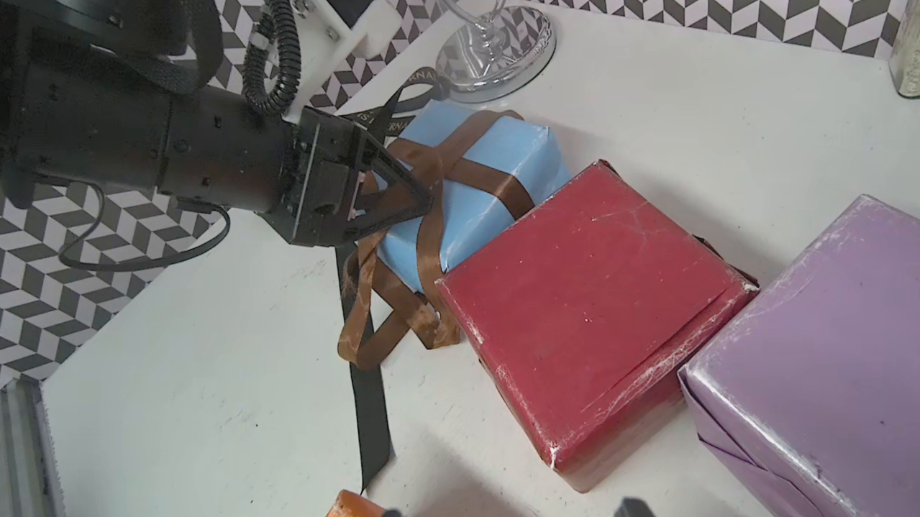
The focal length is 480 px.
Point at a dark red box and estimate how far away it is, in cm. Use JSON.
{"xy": [592, 298], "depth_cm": 26.6}
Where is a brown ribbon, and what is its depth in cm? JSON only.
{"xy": [439, 162], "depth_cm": 37.3}
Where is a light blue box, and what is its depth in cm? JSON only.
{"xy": [515, 148], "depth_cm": 35.2}
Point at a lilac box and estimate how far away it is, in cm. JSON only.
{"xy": [913, 396], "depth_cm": 19.3}
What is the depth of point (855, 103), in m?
0.379
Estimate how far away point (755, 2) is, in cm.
43.6
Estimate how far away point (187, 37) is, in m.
0.197
